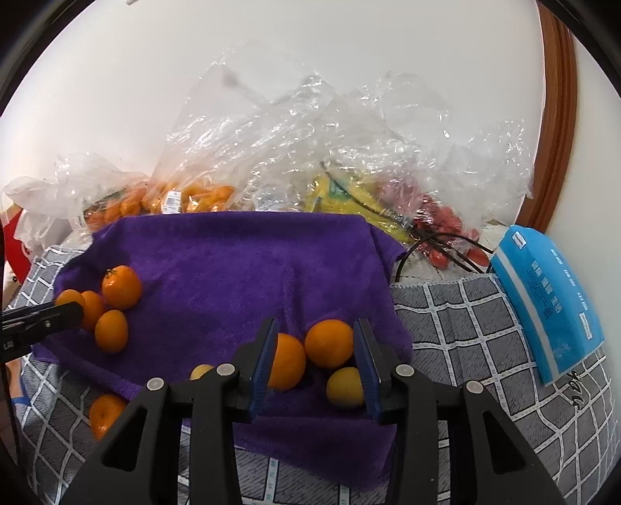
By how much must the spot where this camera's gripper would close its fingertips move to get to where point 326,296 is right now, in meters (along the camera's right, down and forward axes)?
(0.009, -0.009, 0.074)

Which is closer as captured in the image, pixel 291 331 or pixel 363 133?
pixel 291 331

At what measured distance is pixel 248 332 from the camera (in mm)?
175

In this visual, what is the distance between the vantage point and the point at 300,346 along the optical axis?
0.465ft

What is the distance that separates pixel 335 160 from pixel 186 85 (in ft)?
0.962

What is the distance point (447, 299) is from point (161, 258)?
31.1 centimetres

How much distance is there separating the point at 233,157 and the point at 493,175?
0.397 metres

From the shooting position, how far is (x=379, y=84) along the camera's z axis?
0.522 feet

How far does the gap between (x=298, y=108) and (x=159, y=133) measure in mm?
266

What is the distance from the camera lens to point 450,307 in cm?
19.2

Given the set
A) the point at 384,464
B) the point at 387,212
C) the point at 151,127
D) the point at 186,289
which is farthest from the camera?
the point at 151,127

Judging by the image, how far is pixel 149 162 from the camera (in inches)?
13.88

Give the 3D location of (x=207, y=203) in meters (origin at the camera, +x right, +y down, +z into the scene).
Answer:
(-0.145, -0.083, 0.294)

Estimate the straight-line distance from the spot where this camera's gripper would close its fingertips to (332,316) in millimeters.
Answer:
53

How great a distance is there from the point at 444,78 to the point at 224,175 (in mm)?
373

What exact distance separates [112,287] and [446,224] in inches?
14.26

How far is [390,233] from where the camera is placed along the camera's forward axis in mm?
254

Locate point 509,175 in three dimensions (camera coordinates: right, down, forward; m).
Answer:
(0.314, -0.143, 0.271)

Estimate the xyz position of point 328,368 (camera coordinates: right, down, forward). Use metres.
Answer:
(0.008, 0.067, 0.143)

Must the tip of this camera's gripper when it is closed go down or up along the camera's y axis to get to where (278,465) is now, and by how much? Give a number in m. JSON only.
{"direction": "down", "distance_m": 0.083}

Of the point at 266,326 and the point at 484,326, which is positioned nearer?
the point at 266,326

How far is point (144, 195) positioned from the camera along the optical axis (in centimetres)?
34.4

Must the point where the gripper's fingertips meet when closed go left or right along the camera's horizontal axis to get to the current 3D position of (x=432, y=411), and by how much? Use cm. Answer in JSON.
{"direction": "right", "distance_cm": 3.4}

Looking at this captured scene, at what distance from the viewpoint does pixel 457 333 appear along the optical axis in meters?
0.172

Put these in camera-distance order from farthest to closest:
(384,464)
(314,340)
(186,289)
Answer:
(186,289) > (314,340) > (384,464)

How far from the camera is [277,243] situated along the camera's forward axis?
255mm
